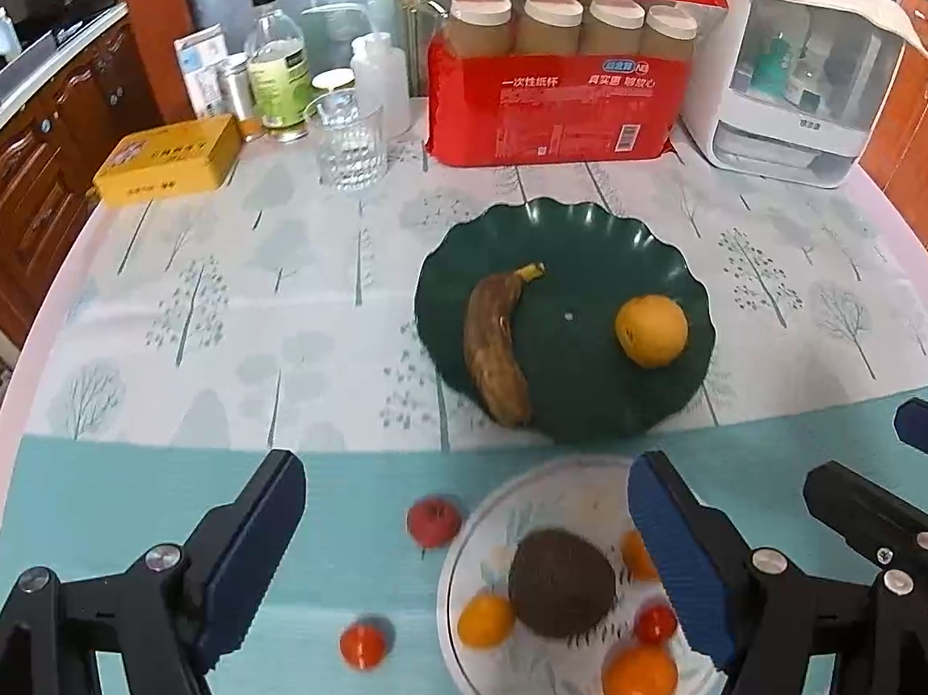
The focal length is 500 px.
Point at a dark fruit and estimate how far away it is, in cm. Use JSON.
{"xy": [434, 519], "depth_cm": 28.3}
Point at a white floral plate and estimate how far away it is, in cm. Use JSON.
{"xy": [533, 683], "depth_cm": 24.3}
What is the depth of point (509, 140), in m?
0.498
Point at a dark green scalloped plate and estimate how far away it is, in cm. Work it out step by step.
Position in the image: (600, 260)
Endpoints: (433, 251), (702, 381)
Apparent size = sqrt((702 - 433)^2 + (381 - 251)^2) = 299 px
Physical size ≈ 24.2 cm
Distance from the camera = focal length * physical size / apparent size = 500 * 24.2 / 299 = 40.5 cm
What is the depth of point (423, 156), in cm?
54.7
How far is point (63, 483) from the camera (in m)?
0.306
